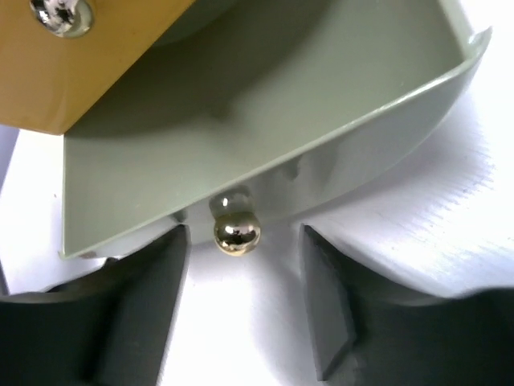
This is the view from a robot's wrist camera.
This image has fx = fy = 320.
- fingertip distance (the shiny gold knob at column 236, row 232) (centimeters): 0.6
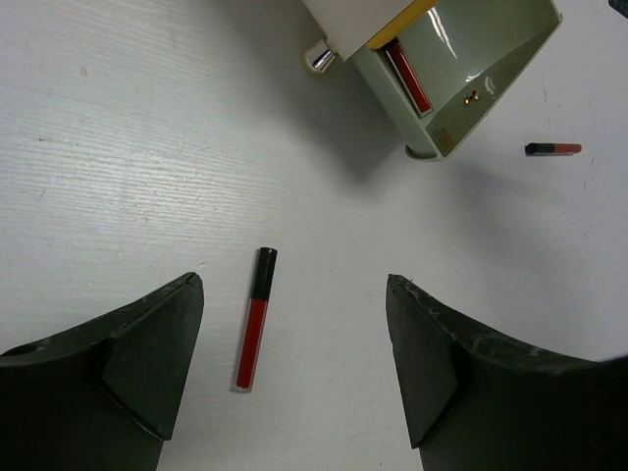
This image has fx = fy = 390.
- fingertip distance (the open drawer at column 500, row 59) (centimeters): 33.6
